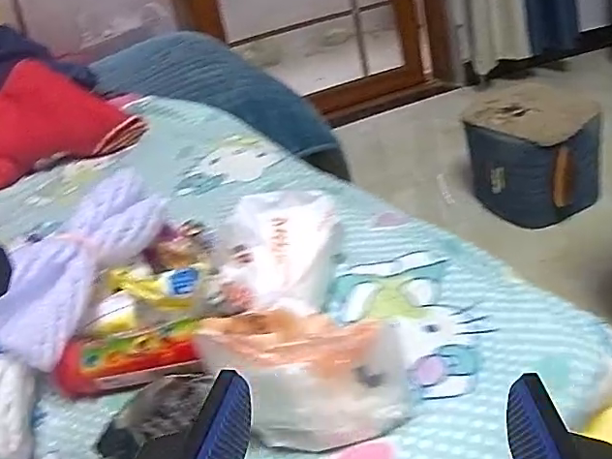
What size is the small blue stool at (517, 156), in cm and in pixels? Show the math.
Actual span ≈ 30.8 cm
Edge pixels: (471, 164), (599, 144)
Apparent span = √((599 - 471)² + (164 - 144)²) = 130 px
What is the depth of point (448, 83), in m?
2.252
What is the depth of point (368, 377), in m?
0.222
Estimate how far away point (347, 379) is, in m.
0.218
